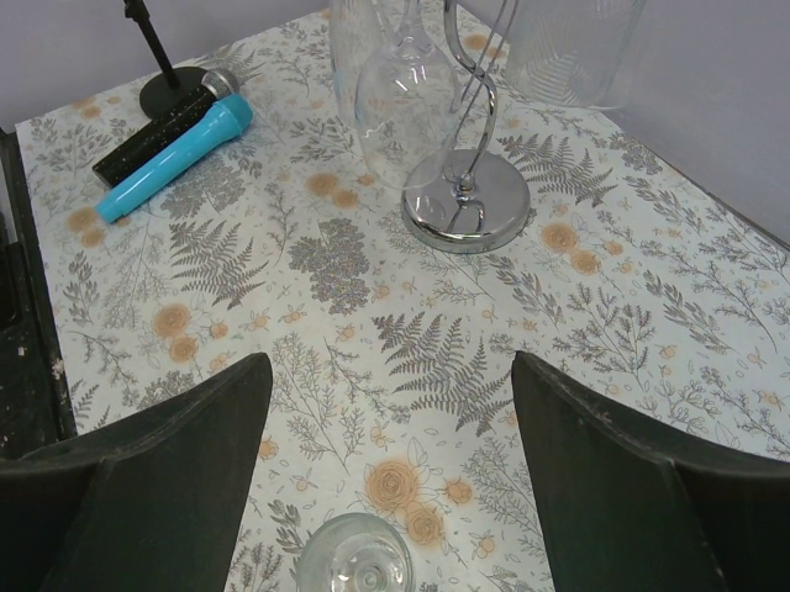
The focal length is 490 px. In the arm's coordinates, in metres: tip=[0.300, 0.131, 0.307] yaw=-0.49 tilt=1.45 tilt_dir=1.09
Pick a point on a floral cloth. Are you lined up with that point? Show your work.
Floral cloth: pixel (278, 252)
Going straight down, the gripper lands at: (415, 521)
Offset right in the picture ≈ -0.149 m
Offset up in the picture ≈ 0.282 m
Picture right, in the arm's axes = (cos(yaw), sin(yaw)) = (cos(-0.49), sin(-0.49)) = (0.882, -0.471)
Picture up, in the arm's axes = (-sin(yaw), cos(yaw)) = (0.471, 0.882)
Move = offset right * picture right + offset up * picture up = -0.149 * (0.882, -0.471) + 0.282 * (0.471, 0.882) = (0.001, 0.319) m
Target = tip + move = (0.300, 0.131) + (0.001, 0.319) = (0.301, 0.450) m
Length of the move = sqrt(0.001^2 + 0.319^2) = 0.319 m
Lined up (within 0.02 m)? 0.319 >= 0.02, so no
